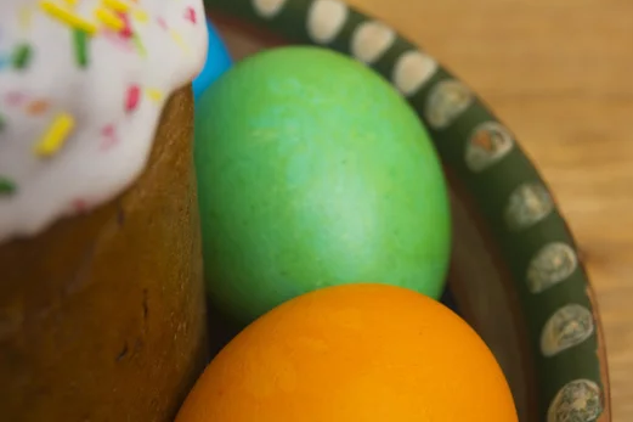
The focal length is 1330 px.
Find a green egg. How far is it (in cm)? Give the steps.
Pixel: (314, 183)
Endpoints: (209, 90), (440, 292)
Size in the image = √((440 − 209)² + (292 − 90)²) = 307 px
True size ≈ 5.4 cm
Depth = focal length × true size ÷ size in the image = 1330 × 5.4 ÷ 307 = 23.4 cm
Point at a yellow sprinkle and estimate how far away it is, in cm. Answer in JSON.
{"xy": [67, 17], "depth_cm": 16.8}
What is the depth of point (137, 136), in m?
0.174
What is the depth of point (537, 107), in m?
0.325
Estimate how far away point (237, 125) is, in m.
0.236
